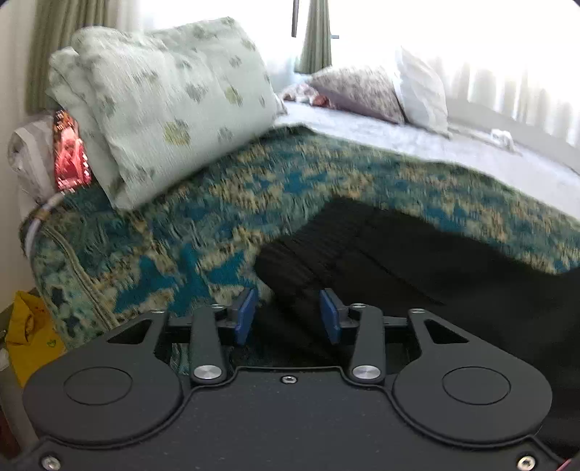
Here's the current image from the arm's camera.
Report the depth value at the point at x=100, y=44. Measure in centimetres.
27.1 centimetres.
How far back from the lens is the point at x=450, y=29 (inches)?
41.0 inches.
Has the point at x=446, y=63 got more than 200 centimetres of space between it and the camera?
No.
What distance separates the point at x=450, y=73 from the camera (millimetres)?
1191 millimetres.
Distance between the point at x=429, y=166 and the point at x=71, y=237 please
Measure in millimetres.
614 millimetres.
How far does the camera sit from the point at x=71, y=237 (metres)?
0.246 metres.
